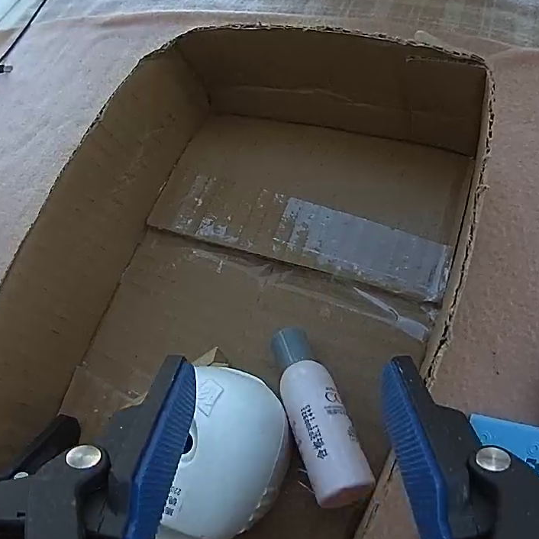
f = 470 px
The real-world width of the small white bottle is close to 2.0cm.
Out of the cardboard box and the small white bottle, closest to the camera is the small white bottle.
